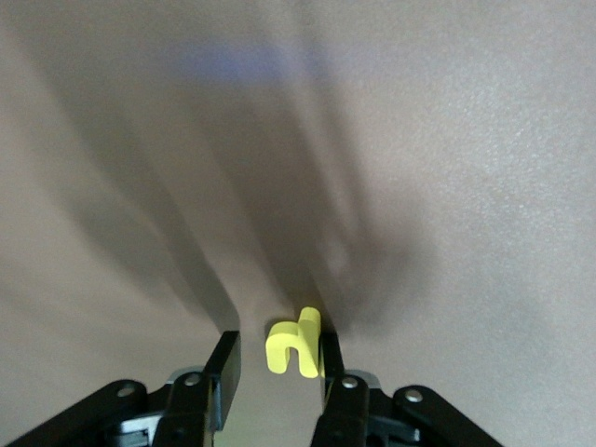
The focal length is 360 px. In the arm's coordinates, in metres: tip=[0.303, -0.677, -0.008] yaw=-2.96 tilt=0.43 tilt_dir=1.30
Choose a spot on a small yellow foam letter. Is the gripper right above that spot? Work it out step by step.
Small yellow foam letter: pixel (299, 335)
Spot straight below the gripper: (278, 363)
Offset right in the image ≈ 0.011 m
Offset up in the image ≈ 0.025 m
Image right, in the arm's axes = (cos(yaw), sin(yaw)) = (cos(-2.96), sin(-2.96)) = (-0.984, -0.181)
Image up, in the arm's axes = (-sin(yaw), cos(yaw)) = (0.181, -0.984)
Move = offset right × image right + offset up × image up = 0.011 × (-0.984, -0.181) + 0.025 × (0.181, -0.984) = (-0.006, -0.027) m
New position = tip + move = (0.303, -0.677) + (-0.006, -0.027) = (0.297, -0.704) m
Distance to move = √((-0.006)² + (-0.027)²) = 0.028 m
Lined up (within 0.02 m)? 0.028 ≥ 0.02, so no
